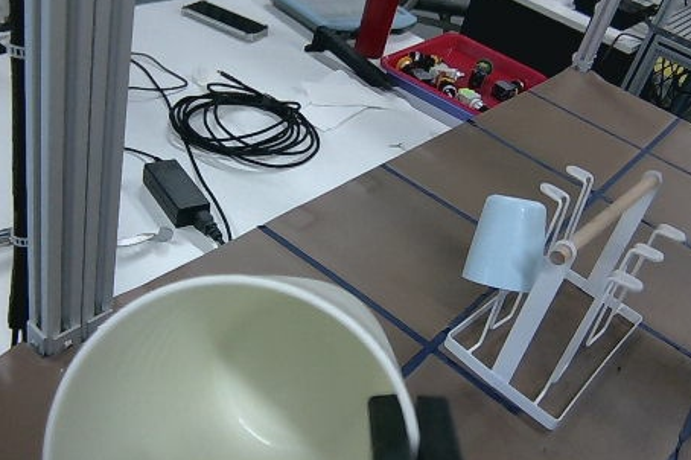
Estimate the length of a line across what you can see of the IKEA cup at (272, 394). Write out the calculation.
Real size ≈ 8.5 cm
Endpoints: (46, 434), (399, 372)
Size in the image = √((399 - 46)² + (434 - 372)²) = 358 px
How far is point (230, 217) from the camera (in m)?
0.921
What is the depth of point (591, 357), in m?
0.755
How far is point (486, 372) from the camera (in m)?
0.683
